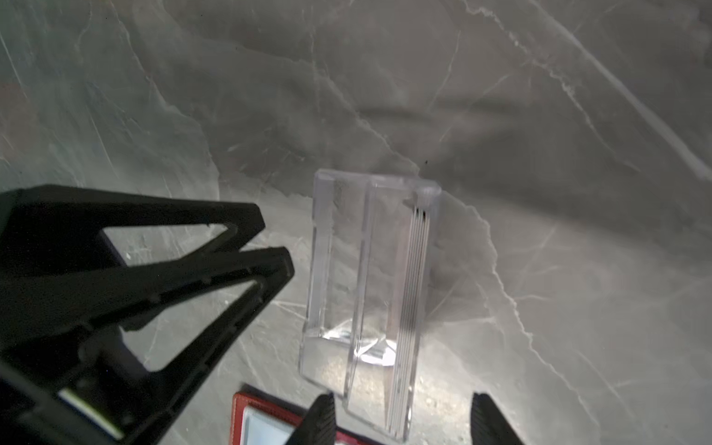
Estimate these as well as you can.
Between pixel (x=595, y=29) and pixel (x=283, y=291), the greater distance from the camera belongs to pixel (x=283, y=291).
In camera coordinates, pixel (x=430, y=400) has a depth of 18.5 centimetres.
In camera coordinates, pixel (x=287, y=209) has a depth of 22.4 centimetres.
